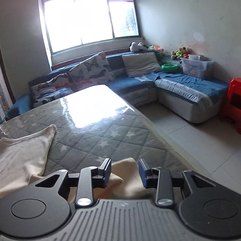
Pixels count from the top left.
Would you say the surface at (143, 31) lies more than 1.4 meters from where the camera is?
Yes.
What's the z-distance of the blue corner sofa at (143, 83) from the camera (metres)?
Approx. 1.71 meters.
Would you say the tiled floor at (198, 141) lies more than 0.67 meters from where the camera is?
Yes.
